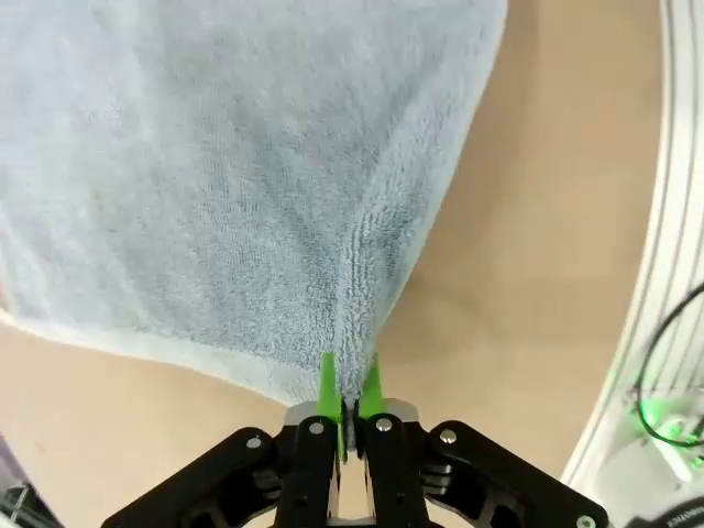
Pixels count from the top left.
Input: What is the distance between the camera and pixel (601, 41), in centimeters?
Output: It's roughly 12.9 cm from the lens.
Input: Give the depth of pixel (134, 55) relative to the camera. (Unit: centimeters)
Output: I'd say 15.0 cm.
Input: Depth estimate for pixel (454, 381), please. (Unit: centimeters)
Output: It's roughly 20.1 cm from the lens.
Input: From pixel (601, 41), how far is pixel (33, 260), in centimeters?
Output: About 33.3 cm.
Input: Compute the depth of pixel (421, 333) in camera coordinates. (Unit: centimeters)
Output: 19.3 cm or so.
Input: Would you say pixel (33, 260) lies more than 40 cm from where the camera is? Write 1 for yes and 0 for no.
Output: 0
